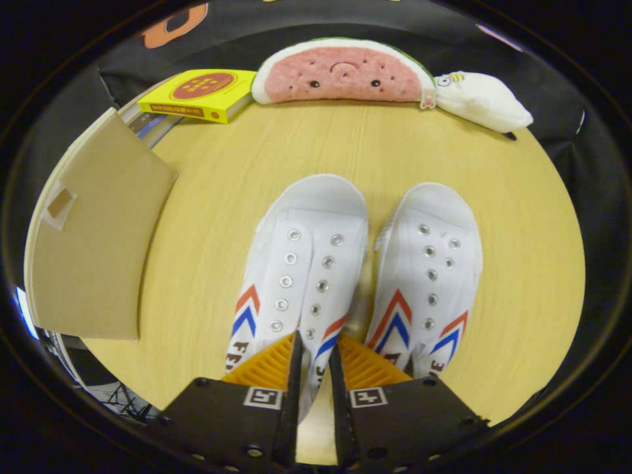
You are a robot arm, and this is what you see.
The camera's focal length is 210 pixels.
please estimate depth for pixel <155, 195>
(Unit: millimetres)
215 mm.
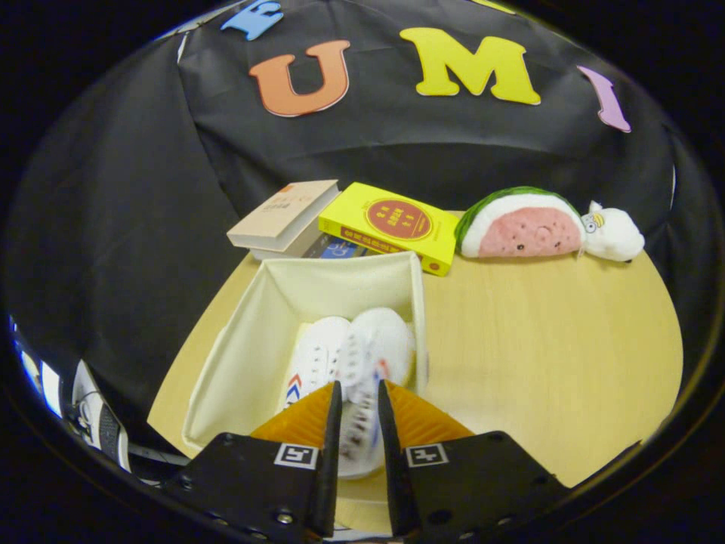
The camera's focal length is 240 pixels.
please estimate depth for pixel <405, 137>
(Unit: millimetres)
566 mm.
